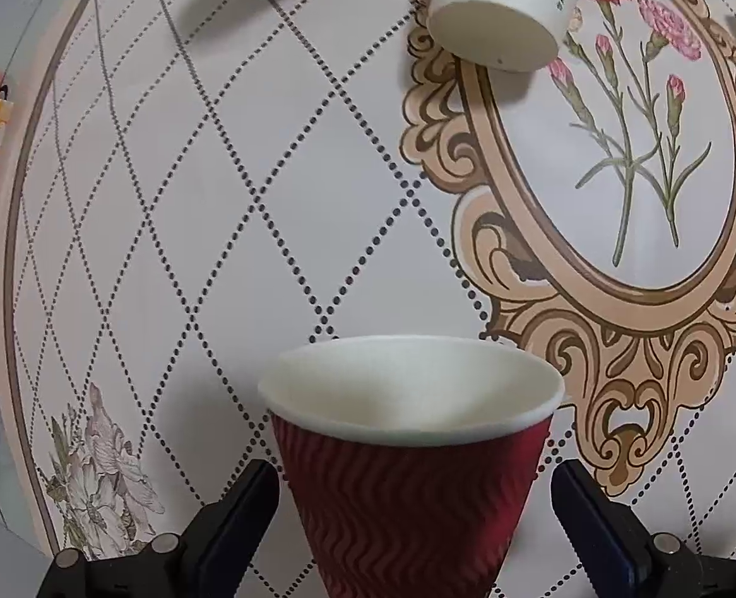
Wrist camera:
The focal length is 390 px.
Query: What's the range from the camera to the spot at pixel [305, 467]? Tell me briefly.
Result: Depth: 0.083 m.
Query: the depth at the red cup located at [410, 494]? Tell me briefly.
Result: It's about 0.073 m away.
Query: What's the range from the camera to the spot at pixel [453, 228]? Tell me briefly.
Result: 0.152 m, roughly.
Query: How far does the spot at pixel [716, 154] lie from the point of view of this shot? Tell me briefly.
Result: Roughly 0.128 m from the viewpoint.
